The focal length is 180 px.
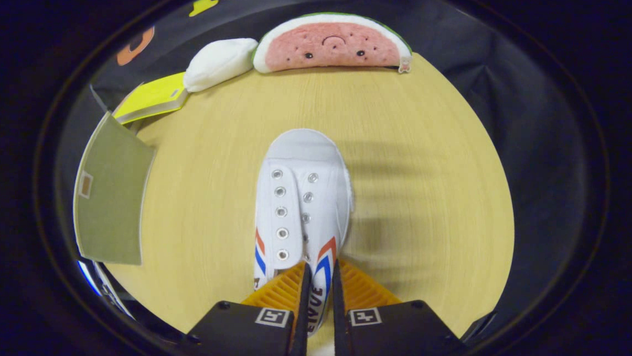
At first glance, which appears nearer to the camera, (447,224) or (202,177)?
(447,224)

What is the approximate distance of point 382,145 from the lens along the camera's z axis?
204 mm

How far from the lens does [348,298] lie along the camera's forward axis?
0.256 feet

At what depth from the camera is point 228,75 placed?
269 millimetres

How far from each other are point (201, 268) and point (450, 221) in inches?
12.27

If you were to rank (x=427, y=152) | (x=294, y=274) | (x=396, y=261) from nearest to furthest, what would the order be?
(x=294, y=274) < (x=396, y=261) < (x=427, y=152)

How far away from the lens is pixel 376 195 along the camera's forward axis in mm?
179

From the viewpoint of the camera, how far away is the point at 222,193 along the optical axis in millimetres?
196

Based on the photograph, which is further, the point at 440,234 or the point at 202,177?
the point at 202,177

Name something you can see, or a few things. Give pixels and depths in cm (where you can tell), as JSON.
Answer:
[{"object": "white canvas shoe", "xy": [301, 202]}, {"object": "yellow book", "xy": [153, 97]}, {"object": "watermelon-slice plush", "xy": [332, 42]}, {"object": "wooden table", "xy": [406, 153], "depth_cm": 19.7}, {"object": "white pillow-like plush", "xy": [219, 62]}]

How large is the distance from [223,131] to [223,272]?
8.80 inches

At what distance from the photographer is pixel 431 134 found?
0.679ft

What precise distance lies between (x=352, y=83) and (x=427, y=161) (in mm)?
194

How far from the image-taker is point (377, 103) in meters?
0.236

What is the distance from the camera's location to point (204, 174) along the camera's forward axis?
0.210 meters

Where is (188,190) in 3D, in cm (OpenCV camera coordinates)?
(-18.2, 1.5, 20.3)

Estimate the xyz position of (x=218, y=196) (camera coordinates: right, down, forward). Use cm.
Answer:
(-12.0, 2.4, 19.4)

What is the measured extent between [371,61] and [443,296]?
0.422 m
